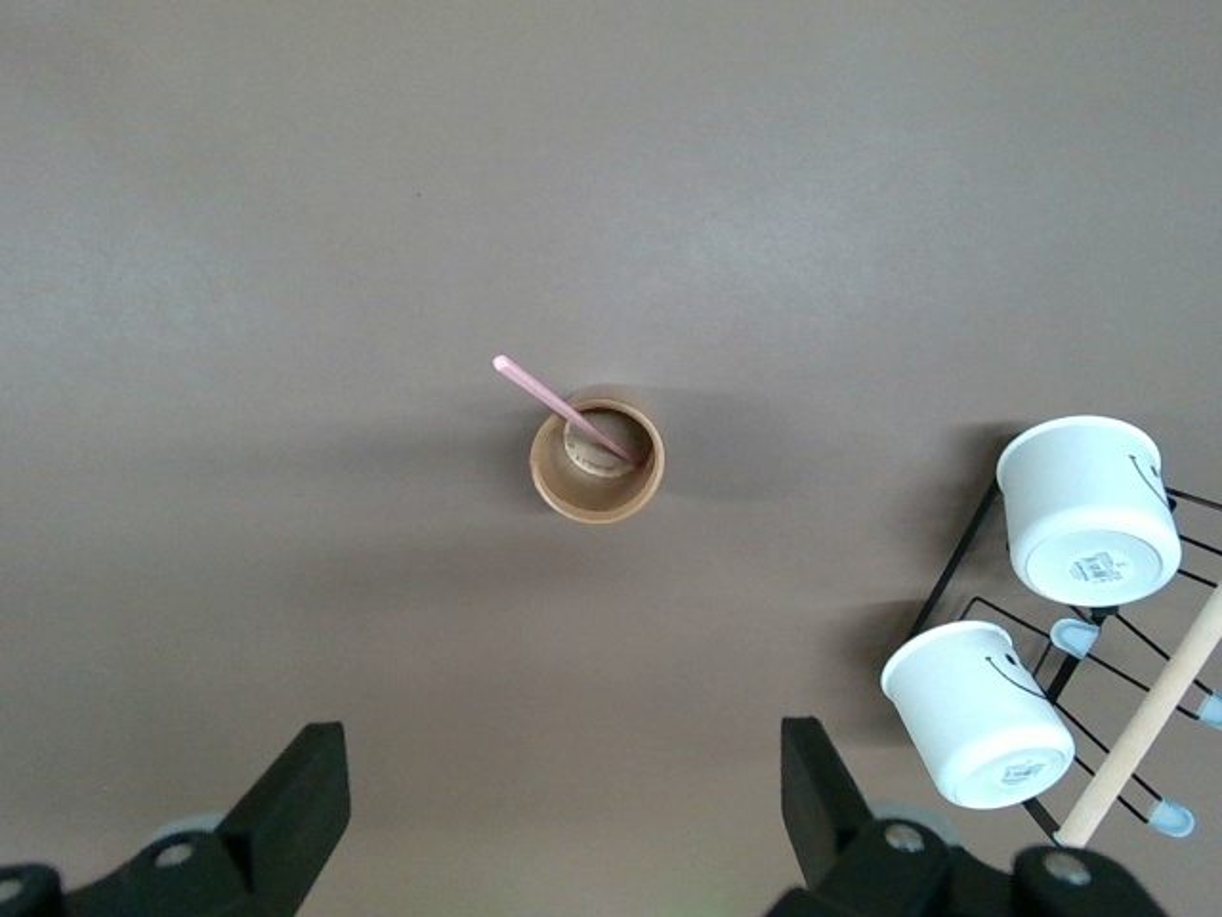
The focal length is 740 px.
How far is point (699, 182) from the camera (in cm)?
53.7
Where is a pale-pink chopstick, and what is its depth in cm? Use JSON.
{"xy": [566, 409], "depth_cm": 43.7}
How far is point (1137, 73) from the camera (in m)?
0.512
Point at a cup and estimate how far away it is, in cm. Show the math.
Position in the image: (990, 740)
Opposite edges: (919, 750), (1033, 681)
Size in the image = √((1033 − 919)² + (750 − 681)²) = 133 px
Actual size ≈ 8.3 cm
Distance from the camera = focal length × actual size / size in the image = 740 × 8.3 / 133 = 46.2 cm
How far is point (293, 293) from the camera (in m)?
0.564
